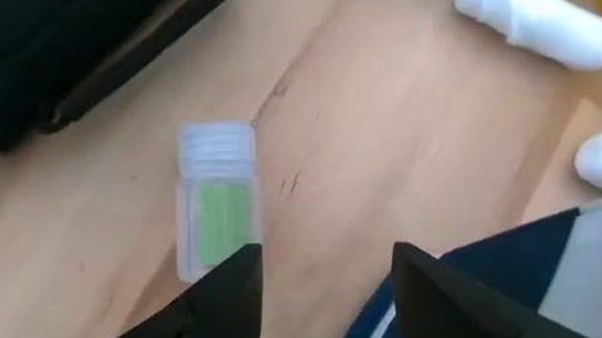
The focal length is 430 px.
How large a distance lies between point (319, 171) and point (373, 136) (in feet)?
0.11

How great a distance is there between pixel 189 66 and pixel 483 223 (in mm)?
162

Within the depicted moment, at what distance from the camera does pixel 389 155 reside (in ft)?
0.70

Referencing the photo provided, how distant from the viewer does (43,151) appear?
180mm

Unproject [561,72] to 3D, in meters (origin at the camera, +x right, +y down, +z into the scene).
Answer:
(0.140, -0.052, 0.240)

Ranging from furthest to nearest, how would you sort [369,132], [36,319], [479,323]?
[369,132], [36,319], [479,323]

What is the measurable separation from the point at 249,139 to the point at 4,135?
9.2cm

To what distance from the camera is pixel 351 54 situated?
0.22 meters

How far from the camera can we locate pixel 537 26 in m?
0.22

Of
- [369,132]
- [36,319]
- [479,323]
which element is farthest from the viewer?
[369,132]

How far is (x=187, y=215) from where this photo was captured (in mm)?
171

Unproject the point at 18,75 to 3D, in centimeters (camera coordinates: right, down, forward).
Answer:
(-9.7, -3.2, 14.5)

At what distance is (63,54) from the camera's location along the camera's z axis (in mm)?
157

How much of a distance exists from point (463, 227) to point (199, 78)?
14.6 cm

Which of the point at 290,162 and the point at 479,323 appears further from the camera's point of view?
the point at 290,162

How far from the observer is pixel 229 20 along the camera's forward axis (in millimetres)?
206

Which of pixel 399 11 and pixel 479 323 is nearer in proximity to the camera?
pixel 479 323

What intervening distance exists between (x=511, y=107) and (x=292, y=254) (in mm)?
138

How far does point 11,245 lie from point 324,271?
13.4 cm

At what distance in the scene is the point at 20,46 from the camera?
0.459 ft

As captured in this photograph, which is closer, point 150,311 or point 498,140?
point 150,311

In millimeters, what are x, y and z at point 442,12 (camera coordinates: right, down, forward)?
(73, -81, 230)

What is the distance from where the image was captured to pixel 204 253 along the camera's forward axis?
16.0 cm
